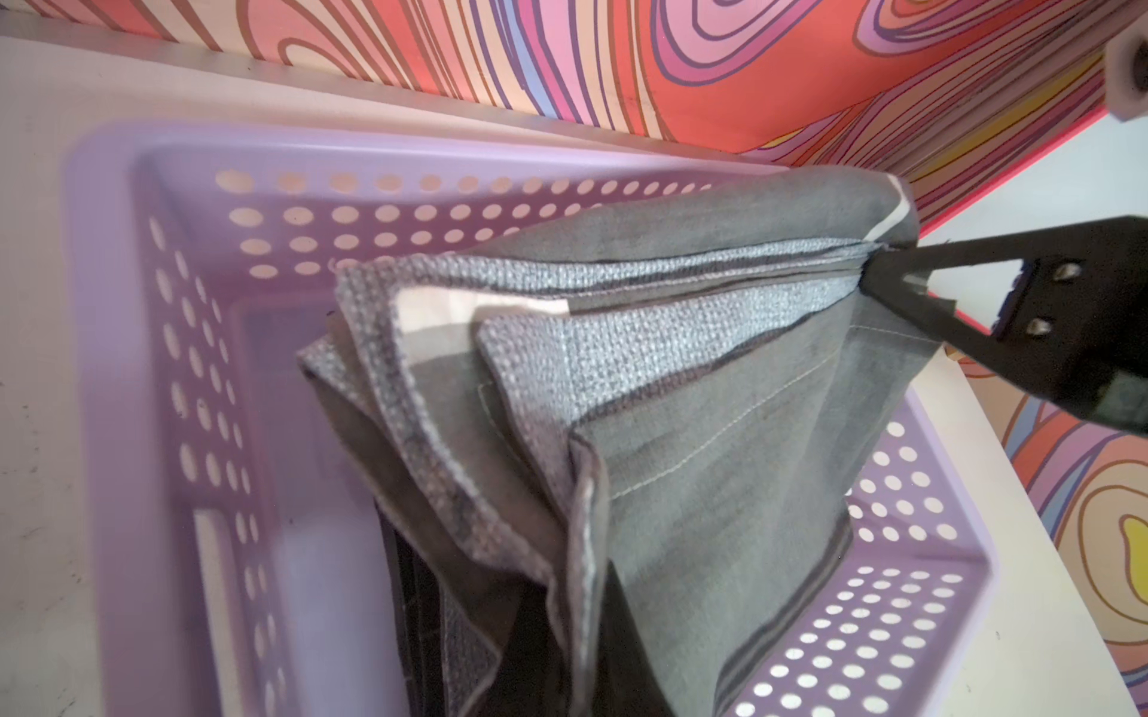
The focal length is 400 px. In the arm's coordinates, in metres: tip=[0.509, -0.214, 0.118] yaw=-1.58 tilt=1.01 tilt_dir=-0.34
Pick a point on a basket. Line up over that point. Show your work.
Basket: pixel (217, 220)
Spot straight below the gripper: (471, 574)
Gap right in the picture ≈ -0.107 m
Gap up in the picture ≈ 0.096 m
Picture right, in the arm's axes = (cos(yaw), sin(yaw)) = (cos(-1.58), sin(-1.58)) = (-0.009, -1.000)
Picture up, in the arm's axes = (-sin(yaw), cos(yaw)) = (1.000, -0.009)
Move = gap right × picture right + gap up × picture up = -0.107 × (-0.009, -1.000) + 0.096 × (1.000, -0.009) = (0.097, 0.106) m
Goal = tip + move = (0.509, -0.214) + (0.097, 0.106) = (0.606, -0.108) m
Length of the move = √(0.097² + 0.106²) = 0.144 m
Lined up before moving (within 0.02 m)? 0.144 ≥ 0.02, so no
